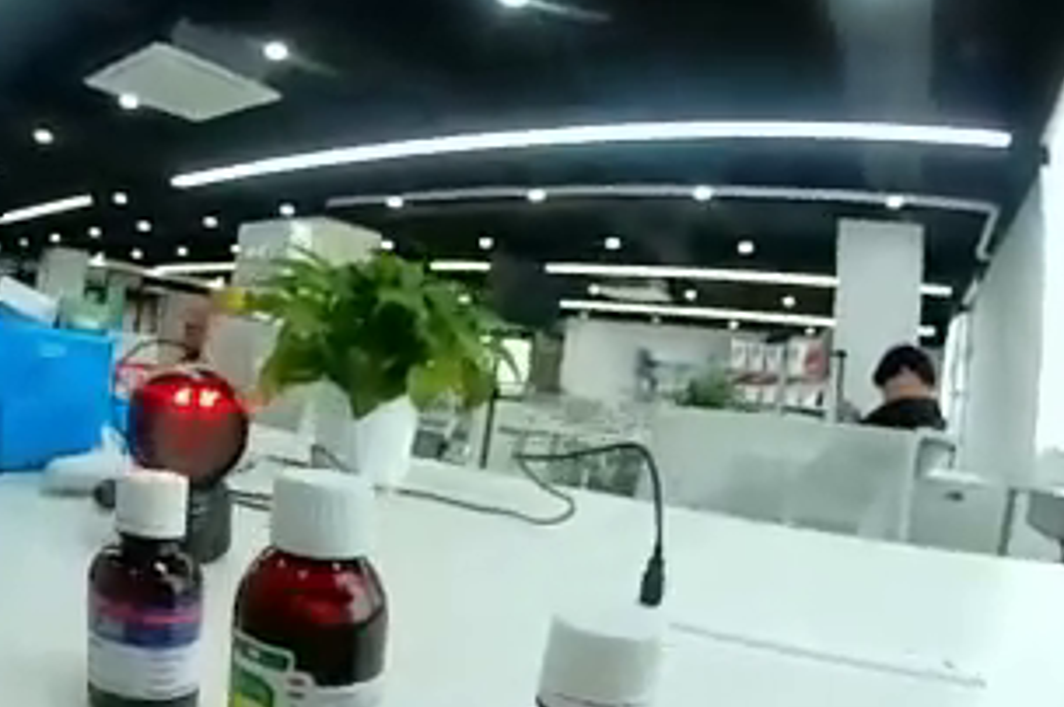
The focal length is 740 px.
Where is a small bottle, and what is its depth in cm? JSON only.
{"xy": [141, 593], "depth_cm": 25.5}
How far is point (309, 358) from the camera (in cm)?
94.7
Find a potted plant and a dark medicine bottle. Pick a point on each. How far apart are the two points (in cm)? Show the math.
Potted plant: at (383, 330), depth: about 93.9 cm
Dark medicine bottle: at (600, 663), depth: about 15.3 cm
Gap in the image plane: about 15.7 cm
Depth gap = 93.9 - 15.3 = 78.6 cm
Straight-line distance = sqrt(gap in the image plane^2 + depth gap^2) = sqrt(15.7^2 + 78.6^2) = 80.2 cm
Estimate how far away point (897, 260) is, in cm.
441.6
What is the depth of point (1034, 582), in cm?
59.9
